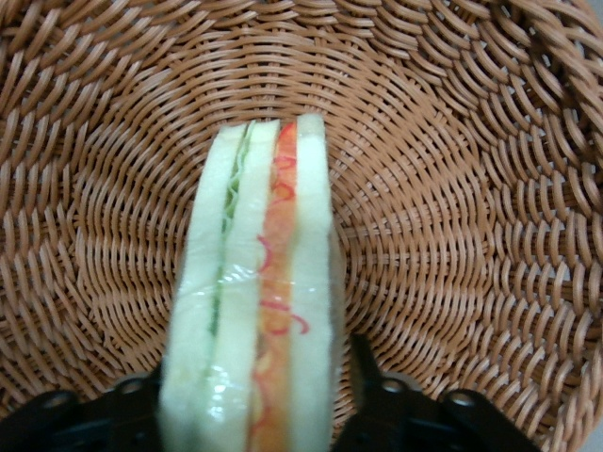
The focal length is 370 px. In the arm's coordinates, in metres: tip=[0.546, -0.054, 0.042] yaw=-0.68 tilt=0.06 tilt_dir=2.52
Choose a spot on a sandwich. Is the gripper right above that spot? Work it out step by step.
Sandwich: pixel (259, 312)
Going straight down, the gripper lands at: (283, 321)
Gap right in the picture: about 0.004 m
Gap up in the picture: about 0.040 m
Picture right, in the arm's axes = (cos(yaw), sin(yaw)) = (cos(-0.68), sin(-0.68)) = (0.778, -0.629)
Picture up, in the arm's axes = (-sin(yaw), cos(yaw)) = (0.629, 0.778)
Move = gap right * picture right + gap up * picture up = 0.004 * (0.778, -0.629) + 0.040 * (0.629, 0.778) = (0.028, 0.029) m
Goal = tip + move = (0.546, -0.054) + (0.028, 0.029) = (0.574, -0.025) m
Distance to move = sqrt(0.028^2 + 0.029^2) = 0.040 m
Lined up (within 0.02 m)? 0.040 >= 0.02, so no
